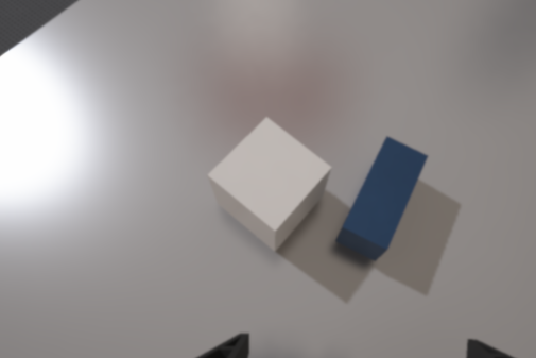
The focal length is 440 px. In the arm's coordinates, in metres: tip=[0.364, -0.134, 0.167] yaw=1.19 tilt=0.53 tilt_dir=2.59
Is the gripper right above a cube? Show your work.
Cube: at (270, 183)
Where the gripper would land: (315, 352)
Gap right in the image: about -0.031 m
Gap up in the image: about 0.081 m
Image right, in the arm's axes = (cos(yaw), sin(yaw)) = (cos(1.19), sin(1.19)) = (0.372, 0.928)
Image up, in the arm's axes = (-sin(yaw), cos(yaw)) = (-0.928, 0.372)
Move = gap right * image right + gap up * image up = -0.031 * (0.372, 0.928) + 0.081 * (-0.928, 0.372) = (-0.087, 0.001) m
Goal = tip + move = (0.364, -0.134) + (-0.087, 0.001) = (0.277, -0.133) m
Length of the move = sqrt((-0.087)^2 + 0.001^2) = 0.087 m
Lined up (within 0.02 m)? 0.087 >= 0.02, so no
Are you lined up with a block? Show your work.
Block: at (382, 200)
Where the gripper would land: (315, 352)
Gap right in the image: about 0.032 m
Gap up in the image: about 0.081 m
Image right, in the arm's axes = (cos(yaw), sin(yaw)) = (cos(1.19), sin(1.19)) = (0.372, 0.928)
Image up, in the arm's axes = (-sin(yaw), cos(yaw)) = (-0.928, 0.372)
Move = gap right * image right + gap up * image up = 0.032 * (0.372, 0.928) + 0.081 * (-0.928, 0.372) = (-0.063, 0.060) m
Goal = tip + move = (0.364, -0.134) + (-0.063, 0.060) = (0.301, -0.074) m
Length of the move = sqrt((-0.063)^2 + 0.060^2) = 0.087 m
Lined up (within 0.02 m)? 0.087 >= 0.02, so no
